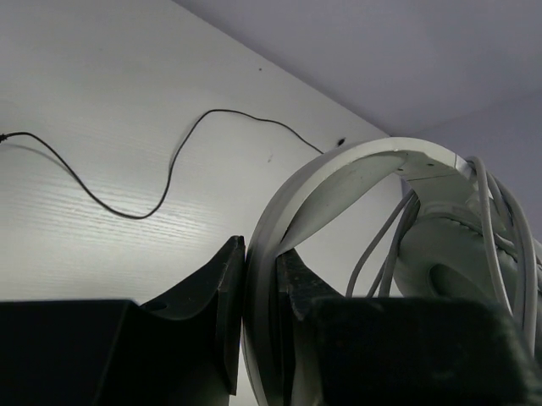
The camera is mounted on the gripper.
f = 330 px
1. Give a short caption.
Headphones and gripper over a pale surface
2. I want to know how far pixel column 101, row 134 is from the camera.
369 mm
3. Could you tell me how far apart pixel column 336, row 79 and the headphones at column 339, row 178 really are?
565 mm
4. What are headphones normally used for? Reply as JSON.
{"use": "listening to audio"}
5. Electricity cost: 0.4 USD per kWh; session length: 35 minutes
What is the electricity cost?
0.4 USD per kWh
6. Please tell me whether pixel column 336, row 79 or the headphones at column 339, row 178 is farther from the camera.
pixel column 336, row 79
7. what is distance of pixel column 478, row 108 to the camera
749 mm
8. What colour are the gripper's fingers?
The gripper's fingers are black.
